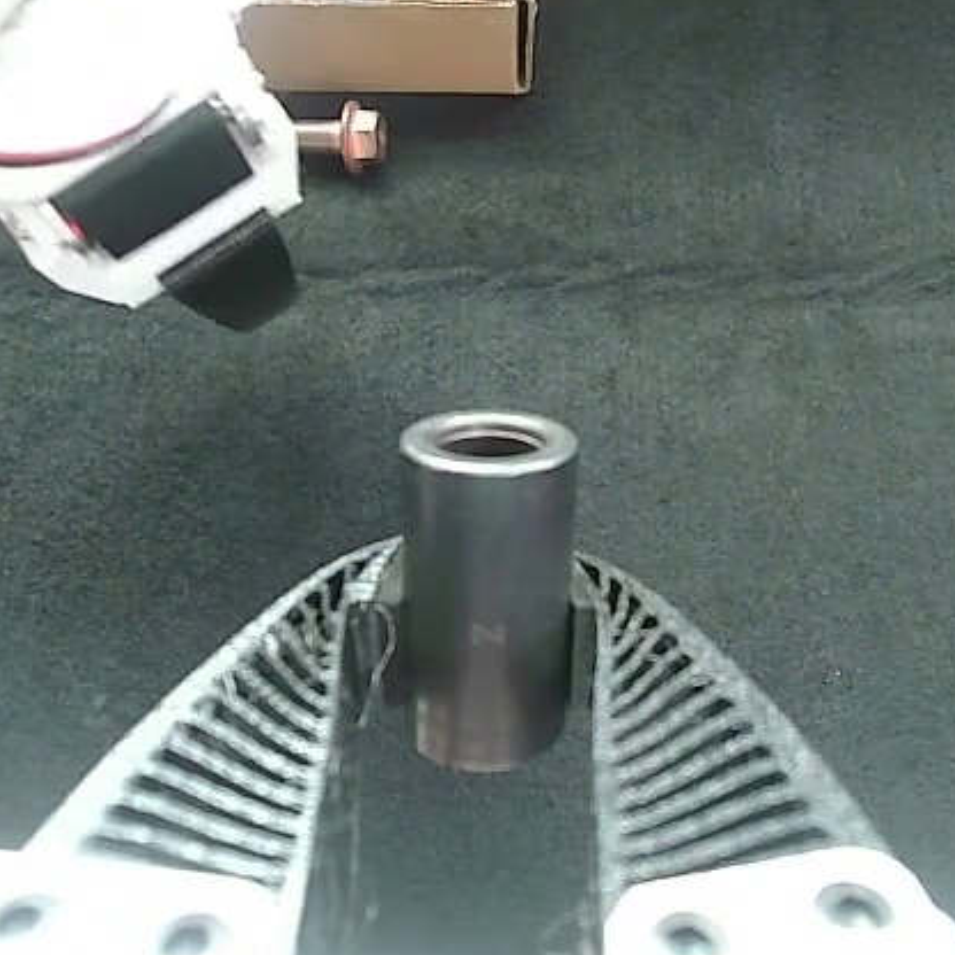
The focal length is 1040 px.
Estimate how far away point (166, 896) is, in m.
0.07
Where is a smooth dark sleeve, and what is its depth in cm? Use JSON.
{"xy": [487, 542], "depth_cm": 11.4}
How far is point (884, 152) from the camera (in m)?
0.31
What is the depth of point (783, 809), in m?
0.09
